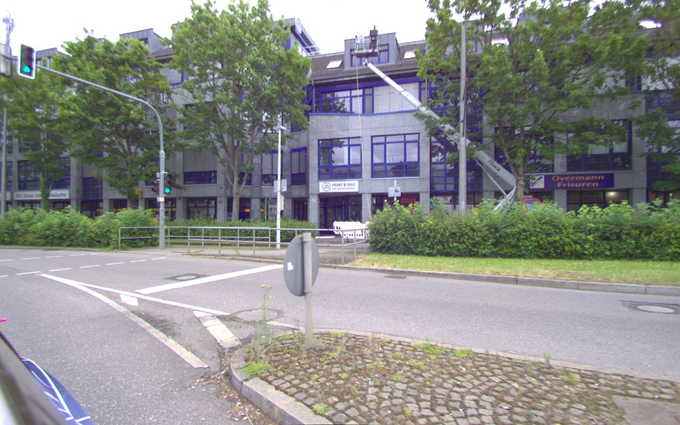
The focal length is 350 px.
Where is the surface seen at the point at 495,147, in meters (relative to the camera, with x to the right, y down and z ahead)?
(9.62, -3.71, 21.14)

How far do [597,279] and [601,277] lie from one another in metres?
0.19

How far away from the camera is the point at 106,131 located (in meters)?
24.0

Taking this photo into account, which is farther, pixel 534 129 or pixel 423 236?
pixel 534 129

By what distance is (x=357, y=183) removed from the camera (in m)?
23.3

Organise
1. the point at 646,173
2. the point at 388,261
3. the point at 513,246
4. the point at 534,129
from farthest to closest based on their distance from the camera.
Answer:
1. the point at 646,173
2. the point at 534,129
3. the point at 513,246
4. the point at 388,261

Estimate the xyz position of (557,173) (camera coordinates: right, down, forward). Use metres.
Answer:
(12.59, -2.06, 19.92)

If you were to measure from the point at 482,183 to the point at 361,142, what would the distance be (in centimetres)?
806

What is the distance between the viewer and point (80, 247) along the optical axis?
50.9 feet

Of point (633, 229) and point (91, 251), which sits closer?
point (633, 229)

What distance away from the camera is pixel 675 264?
8.26 m

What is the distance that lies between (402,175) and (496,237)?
1182cm

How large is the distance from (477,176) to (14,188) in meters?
40.5

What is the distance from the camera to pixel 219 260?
11.3 meters

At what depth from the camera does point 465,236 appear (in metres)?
11.5

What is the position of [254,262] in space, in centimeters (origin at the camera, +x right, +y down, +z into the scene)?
(-242, 149, 1066)

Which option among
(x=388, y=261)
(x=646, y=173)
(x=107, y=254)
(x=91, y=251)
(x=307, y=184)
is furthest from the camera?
(x=307, y=184)

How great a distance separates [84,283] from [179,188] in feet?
59.8

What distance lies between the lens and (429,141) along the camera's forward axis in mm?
22267

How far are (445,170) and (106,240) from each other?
61.6 ft

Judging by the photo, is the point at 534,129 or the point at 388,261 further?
the point at 534,129

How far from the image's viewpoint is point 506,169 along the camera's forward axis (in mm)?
19131

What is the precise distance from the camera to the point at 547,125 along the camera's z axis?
642 inches
